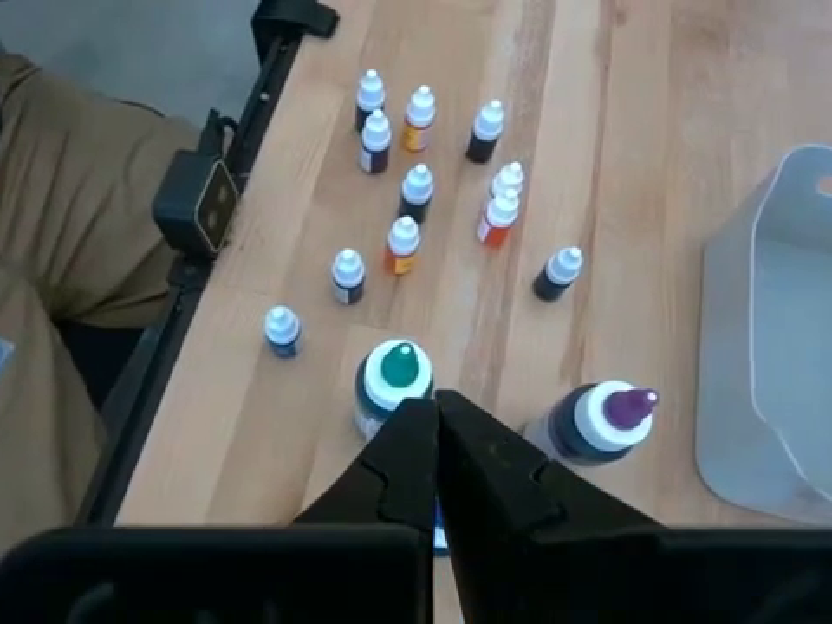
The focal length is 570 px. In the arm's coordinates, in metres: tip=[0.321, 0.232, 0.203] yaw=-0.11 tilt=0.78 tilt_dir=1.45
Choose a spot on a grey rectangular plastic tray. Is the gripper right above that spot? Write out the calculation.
Grey rectangular plastic tray: pixel (793, 330)
Where the gripper would land: (395, 509)
Offset right in the picture ≈ 0.251 m
Offset up in the picture ≈ 0.107 m
Picture right, in the arm's axes = (cos(yaw), sin(yaw)) = (cos(-0.11), sin(-0.11)) = (0.994, -0.110)
Picture up, in the arm's axes = (-sin(yaw), cos(yaw)) = (0.110, 0.994)
Move = offset right × picture right + offset up × picture up = 0.251 × (0.994, -0.110) + 0.107 × (0.110, 0.994) = (0.261, 0.079) m
Goal = tip + move = (0.321, 0.232) + (0.261, 0.079) = (0.582, 0.311) m
Distance to move = √(0.261² + 0.079²) = 0.273 m
Lined up (within 0.02 m)? 0.273 ≥ 0.02, so no
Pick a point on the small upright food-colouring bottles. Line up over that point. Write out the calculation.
Small upright food-colouring bottles: pixel (416, 184)
Where the gripper would land: (395, 509)
Offset right in the picture ≈ 0.013 m
Offset up in the picture ≈ 0.177 m
Picture right, in the arm's axes = (cos(yaw), sin(yaw)) = (cos(-0.11), sin(-0.11)) = (0.994, -0.110)
Picture up, in the arm's axes = (-sin(yaw), cos(yaw)) = (0.110, 0.994)
Move = offset right × picture right + offset up × picture up = 0.013 × (0.994, -0.110) + 0.177 × (0.110, 0.994) = (0.032, 0.175) m
Goal = tip + move = (0.321, 0.232) + (0.032, 0.175) = (0.353, 0.407) m
Distance to move = √(0.032² + 0.175²) = 0.178 m
Already lined up (within 0.02 m)? 0.178 ≥ 0.02, so no
